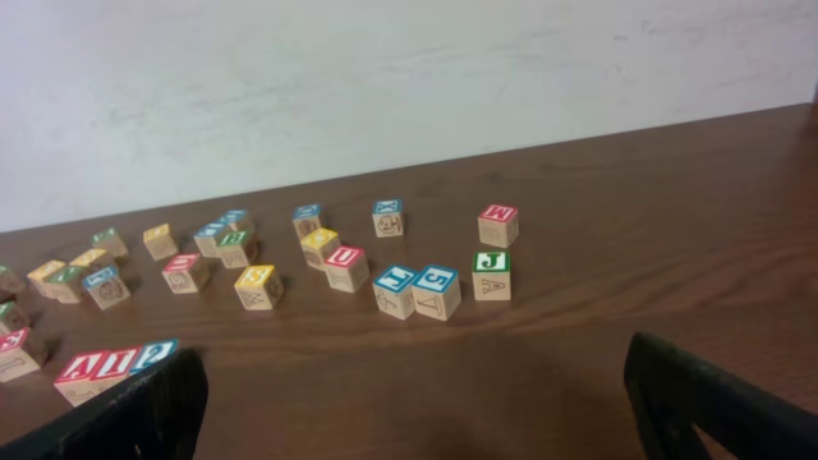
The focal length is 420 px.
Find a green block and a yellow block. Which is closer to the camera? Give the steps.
Green block: pixel (490, 261), depth ~ 34.6 cm
Yellow block: pixel (257, 274), depth ~ 38.9 cm
Depths: 34.6 < 38.9
Closer: green block
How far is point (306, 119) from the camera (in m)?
0.59
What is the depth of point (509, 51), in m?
0.55
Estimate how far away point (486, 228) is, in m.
0.41
